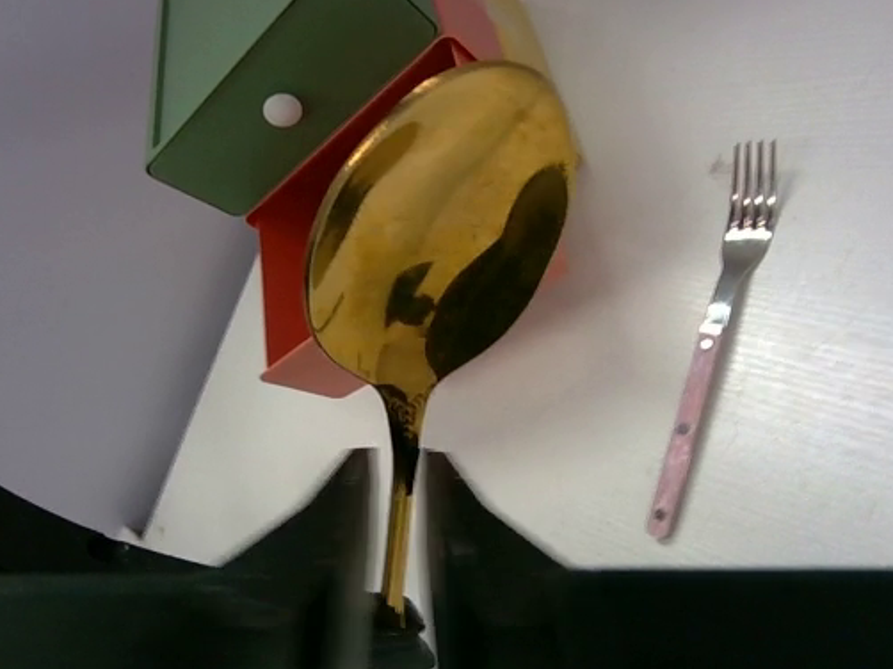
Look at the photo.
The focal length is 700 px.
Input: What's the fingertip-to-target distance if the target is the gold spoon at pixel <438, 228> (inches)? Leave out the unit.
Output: 2.0
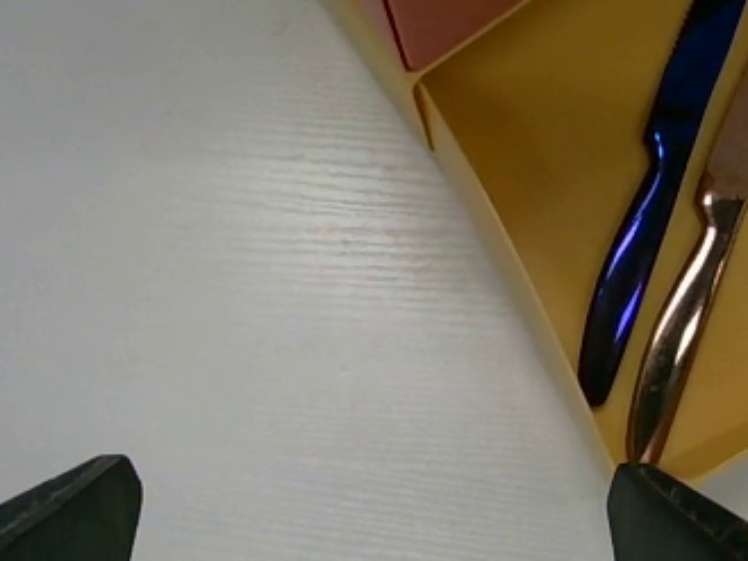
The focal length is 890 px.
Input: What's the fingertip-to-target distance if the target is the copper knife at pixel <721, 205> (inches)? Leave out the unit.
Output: 9.1
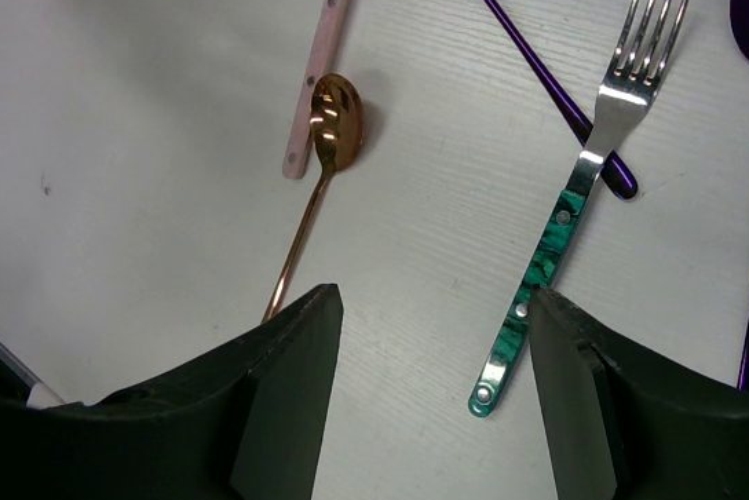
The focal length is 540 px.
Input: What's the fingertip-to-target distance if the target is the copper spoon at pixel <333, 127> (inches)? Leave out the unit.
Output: 6.3
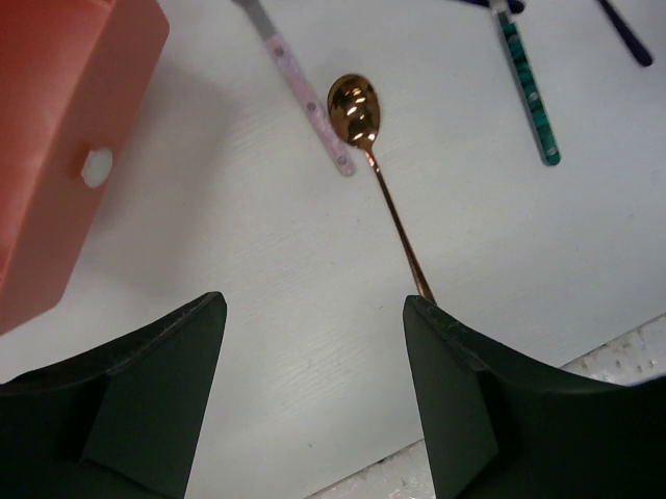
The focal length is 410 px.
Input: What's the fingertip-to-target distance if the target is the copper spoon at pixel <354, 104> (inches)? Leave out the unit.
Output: 7.5
